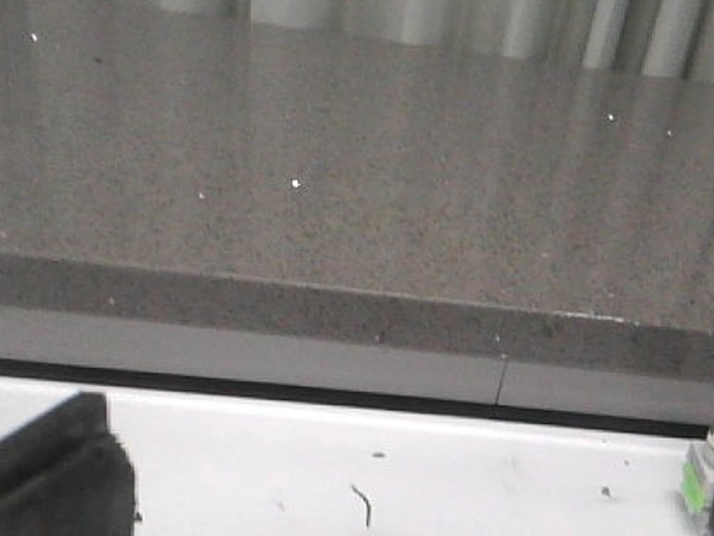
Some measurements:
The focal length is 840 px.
What depth does the camera see point x=596, y=18 at? Approx. 41.8 in
What's the depth of point x=357, y=145 in this frame? Approx. 29.3 in
Compute the depth of point x=348, y=169 in camera coordinates. Approx. 27.4 in
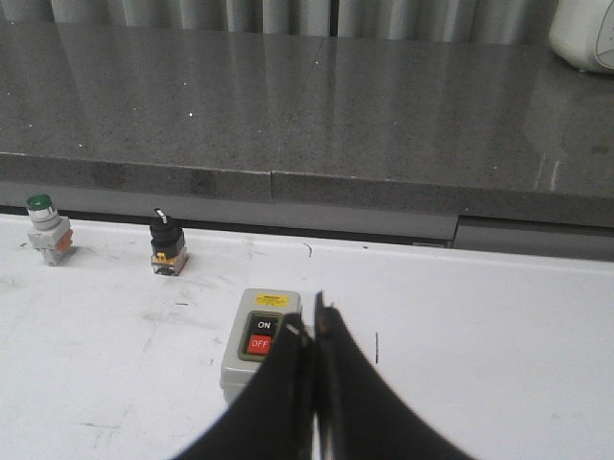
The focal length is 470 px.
What depth does the camera see the switch box at x=260, y=339 at? Approx. 15.5 in
What's the depth of point x=199, y=107 in this frame? Approx. 27.4 in
Compute the depth of point x=276, y=152 in camera coordinates. Approx. 23.0 in
